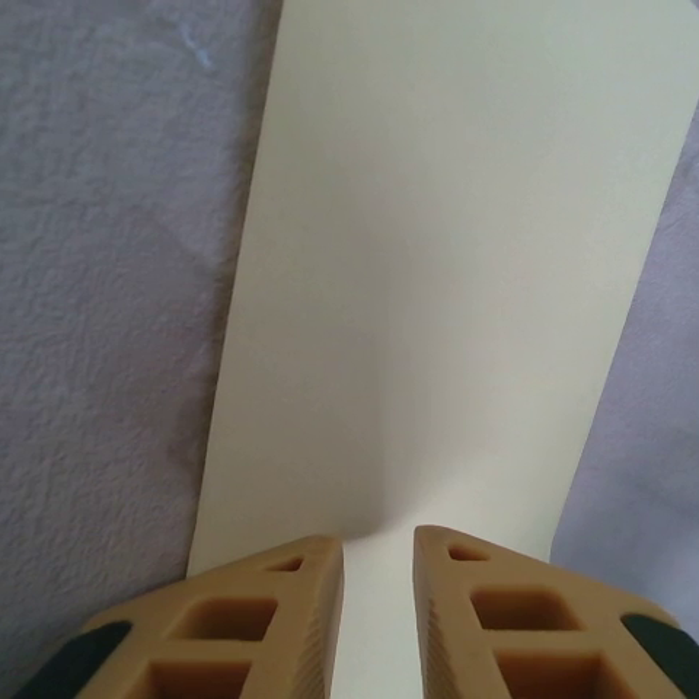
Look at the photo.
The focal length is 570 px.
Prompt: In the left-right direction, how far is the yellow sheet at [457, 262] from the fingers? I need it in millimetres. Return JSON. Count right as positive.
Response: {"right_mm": 14}

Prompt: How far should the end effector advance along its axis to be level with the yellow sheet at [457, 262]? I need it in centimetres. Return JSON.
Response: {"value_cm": 1.6}

